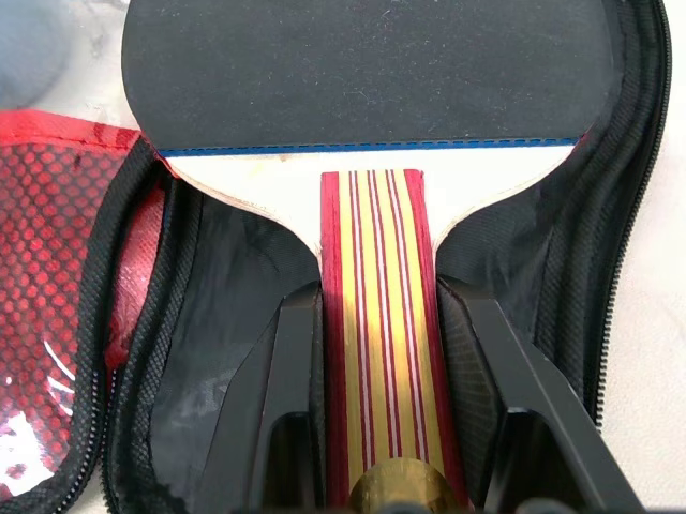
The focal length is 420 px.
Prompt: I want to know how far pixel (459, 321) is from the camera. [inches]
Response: 3in.

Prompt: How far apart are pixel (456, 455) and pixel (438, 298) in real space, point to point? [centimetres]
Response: 3cm.

